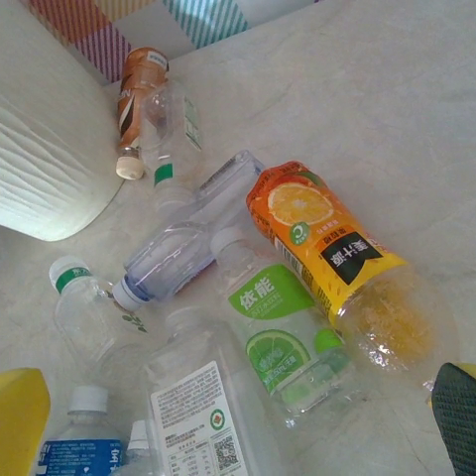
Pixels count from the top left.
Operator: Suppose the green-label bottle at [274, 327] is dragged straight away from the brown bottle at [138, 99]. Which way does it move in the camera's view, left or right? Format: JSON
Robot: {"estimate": "right"}
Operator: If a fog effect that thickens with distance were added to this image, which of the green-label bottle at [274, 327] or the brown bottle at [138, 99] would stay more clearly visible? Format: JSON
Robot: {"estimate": "the green-label bottle"}
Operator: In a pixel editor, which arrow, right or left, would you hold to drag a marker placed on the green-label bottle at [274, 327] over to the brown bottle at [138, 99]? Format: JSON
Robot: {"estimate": "left"}
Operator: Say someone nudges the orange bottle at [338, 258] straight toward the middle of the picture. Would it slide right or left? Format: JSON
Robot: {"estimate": "left"}
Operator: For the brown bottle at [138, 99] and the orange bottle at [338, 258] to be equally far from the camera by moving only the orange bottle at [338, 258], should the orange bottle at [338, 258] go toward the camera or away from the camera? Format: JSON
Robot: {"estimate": "away from the camera"}
